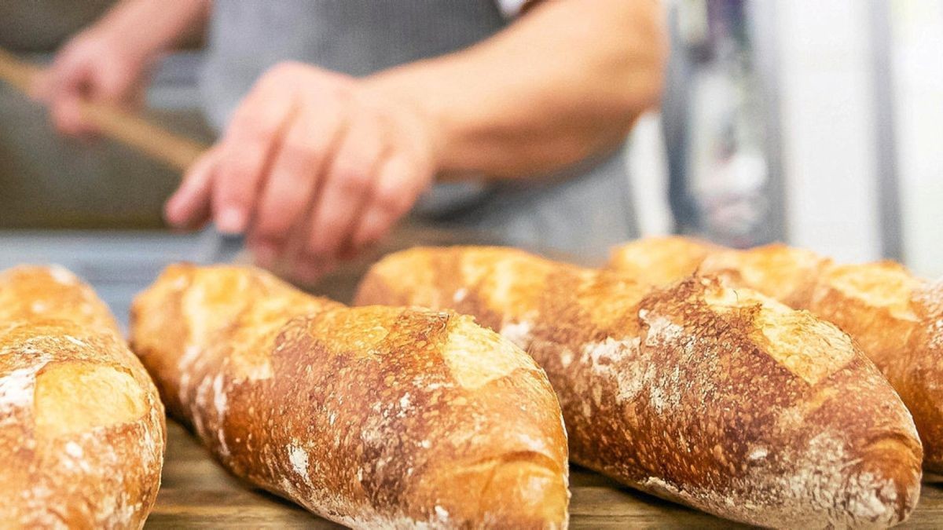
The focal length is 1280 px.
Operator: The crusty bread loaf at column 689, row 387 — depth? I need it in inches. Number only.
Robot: 19.1
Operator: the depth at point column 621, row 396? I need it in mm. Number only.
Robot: 506
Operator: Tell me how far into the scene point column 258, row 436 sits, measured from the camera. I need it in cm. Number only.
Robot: 51.5
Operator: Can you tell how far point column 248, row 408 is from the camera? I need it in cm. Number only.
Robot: 52.1
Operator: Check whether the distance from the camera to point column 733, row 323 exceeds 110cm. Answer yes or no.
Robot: No.
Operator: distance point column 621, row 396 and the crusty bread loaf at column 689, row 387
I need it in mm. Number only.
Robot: 32
